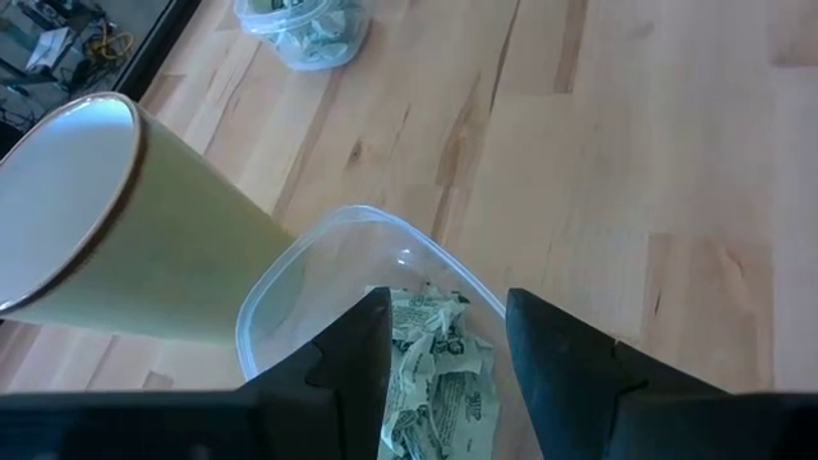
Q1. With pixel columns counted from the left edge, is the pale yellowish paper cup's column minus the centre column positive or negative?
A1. negative

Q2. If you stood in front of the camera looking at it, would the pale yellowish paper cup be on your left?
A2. no

